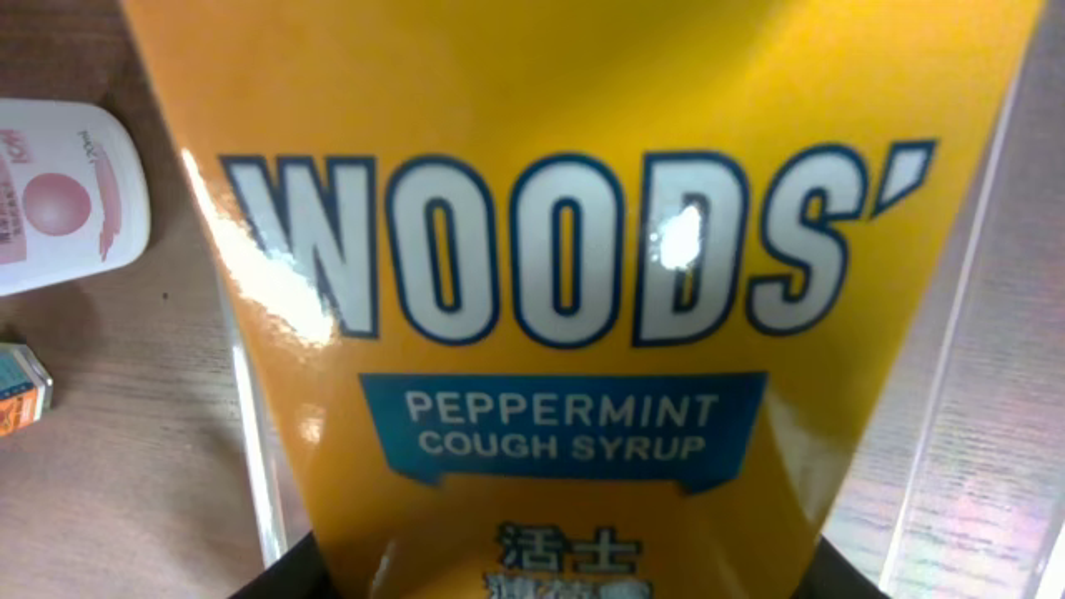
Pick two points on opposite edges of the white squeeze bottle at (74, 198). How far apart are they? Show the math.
Physical size ≈ 6.4 cm
Endpoints: (74, 103), (74, 278)
Size in pixels = 278 - 103 = 175 px
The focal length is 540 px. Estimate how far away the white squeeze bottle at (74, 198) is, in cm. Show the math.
Depth = focal length · physical size / size in pixels = 540 · 6.4 / 175 = 19.7 cm
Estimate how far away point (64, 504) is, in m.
0.29
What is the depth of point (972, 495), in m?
0.17
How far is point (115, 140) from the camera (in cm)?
20.3
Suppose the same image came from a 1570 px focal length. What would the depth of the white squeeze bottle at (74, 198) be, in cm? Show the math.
Depth = focal length · physical size / size in pixels = 1570 · 6.4 / 175 = 57.4 cm
